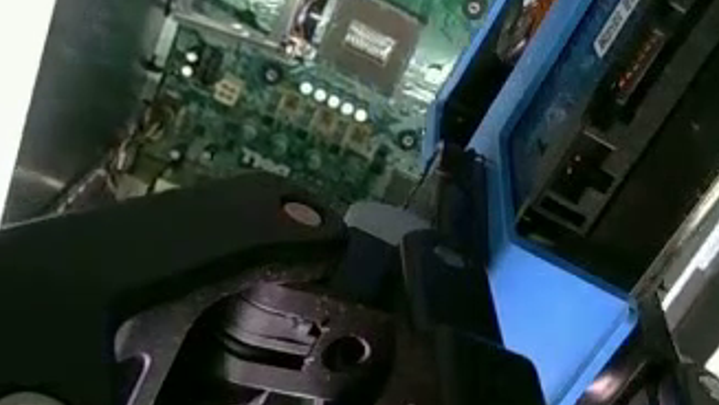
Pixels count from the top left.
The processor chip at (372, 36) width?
4.1 centimeters

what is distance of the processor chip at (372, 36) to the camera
41.8 centimeters

